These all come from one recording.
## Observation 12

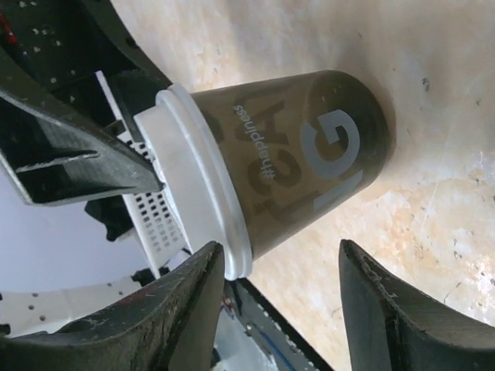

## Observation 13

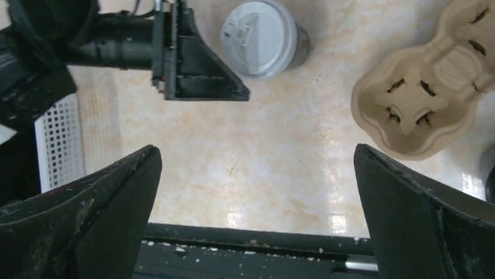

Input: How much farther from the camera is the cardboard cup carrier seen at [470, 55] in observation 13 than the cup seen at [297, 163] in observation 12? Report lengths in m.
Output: 0.144
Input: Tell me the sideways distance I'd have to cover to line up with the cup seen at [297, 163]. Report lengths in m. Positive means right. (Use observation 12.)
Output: 0.006
